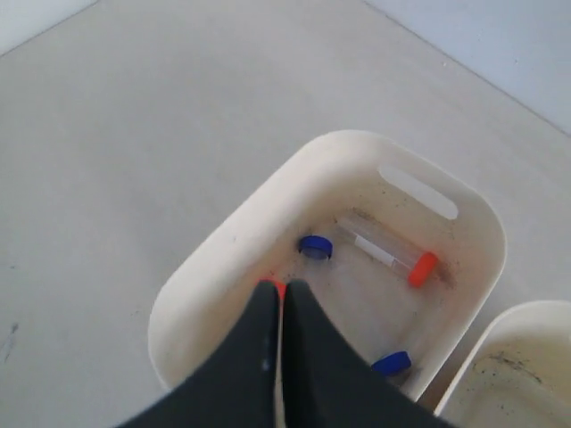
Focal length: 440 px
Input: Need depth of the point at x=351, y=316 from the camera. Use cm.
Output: About 43.5 centimeters from the camera.
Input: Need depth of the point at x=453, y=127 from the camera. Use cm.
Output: About 53.6 centimeters from the camera.
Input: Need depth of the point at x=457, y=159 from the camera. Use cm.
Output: About 51.2 centimeters from the camera.
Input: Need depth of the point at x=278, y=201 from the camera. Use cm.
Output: About 38.8 centimeters from the camera.
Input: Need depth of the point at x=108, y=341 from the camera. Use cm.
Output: About 44.9 centimeters from the camera.
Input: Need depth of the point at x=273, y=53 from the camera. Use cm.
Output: About 64.8 centimeters from the camera.
